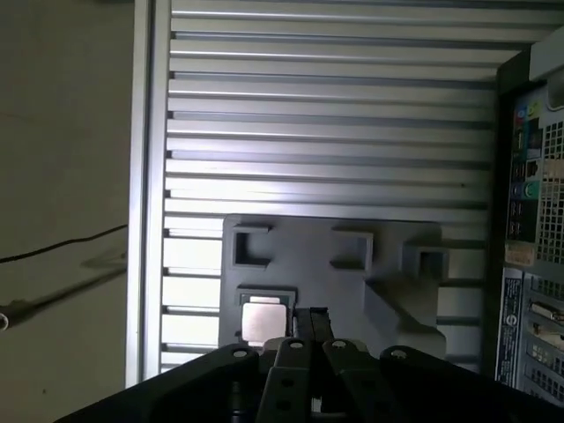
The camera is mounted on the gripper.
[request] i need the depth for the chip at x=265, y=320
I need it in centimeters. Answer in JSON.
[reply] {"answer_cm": 33.4}
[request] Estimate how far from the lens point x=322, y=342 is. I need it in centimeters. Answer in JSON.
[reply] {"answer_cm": 12.9}
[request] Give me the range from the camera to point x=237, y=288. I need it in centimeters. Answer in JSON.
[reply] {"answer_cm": 33.8}
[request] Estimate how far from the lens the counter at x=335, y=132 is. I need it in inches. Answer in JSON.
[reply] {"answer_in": 13.7}
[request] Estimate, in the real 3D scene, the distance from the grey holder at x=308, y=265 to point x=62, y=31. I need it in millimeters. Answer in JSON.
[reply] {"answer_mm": 1308}
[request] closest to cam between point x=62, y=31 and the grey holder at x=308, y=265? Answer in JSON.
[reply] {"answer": "grey holder at x=308, y=265"}
